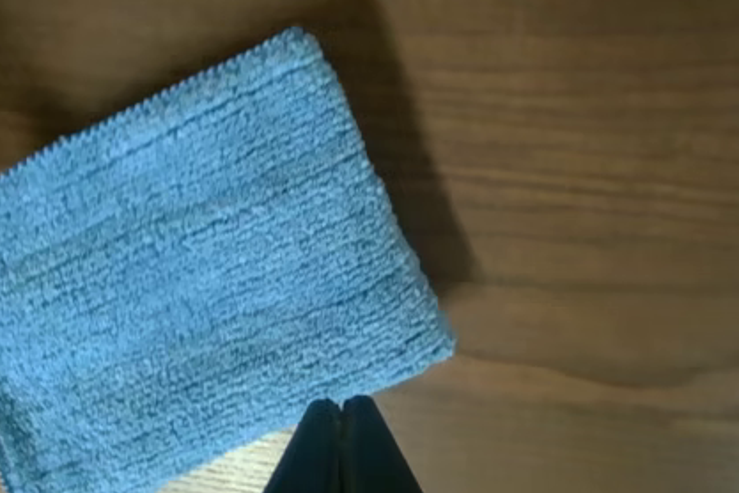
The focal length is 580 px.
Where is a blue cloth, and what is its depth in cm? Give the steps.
Location: (167, 286)
Endpoints: (68, 139), (215, 454)
Size in pixels = sqrt((215 - 68)**2 + (454 - 139)**2) = 348 px
Physical size ~ 10.8 cm
Depth = focal length * physical size / size in pixels = 580 * 10.8 / 348 = 18.0 cm
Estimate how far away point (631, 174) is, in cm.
19.2
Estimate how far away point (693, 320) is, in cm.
20.2
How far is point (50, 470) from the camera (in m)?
0.189
